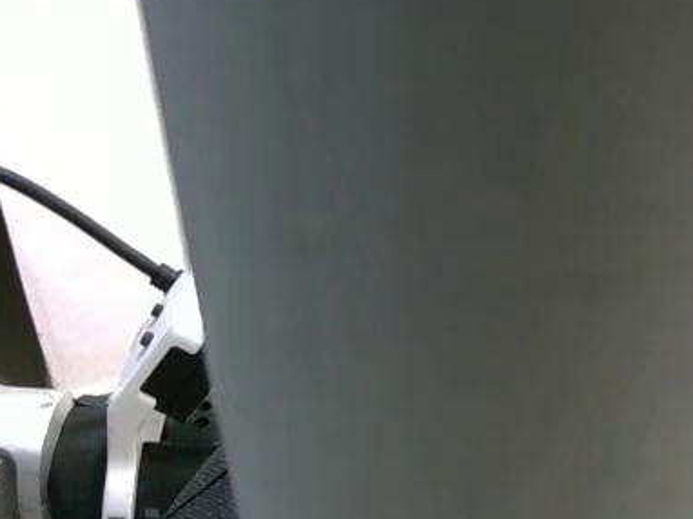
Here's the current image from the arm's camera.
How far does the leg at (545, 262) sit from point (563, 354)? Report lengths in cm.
0.6

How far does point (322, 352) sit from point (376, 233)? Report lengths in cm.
1.0

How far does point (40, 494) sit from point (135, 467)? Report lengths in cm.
5.0

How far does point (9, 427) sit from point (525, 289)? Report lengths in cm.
28.4

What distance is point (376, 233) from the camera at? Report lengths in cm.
4.5

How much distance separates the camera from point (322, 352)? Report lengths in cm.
5.1

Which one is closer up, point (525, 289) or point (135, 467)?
point (525, 289)

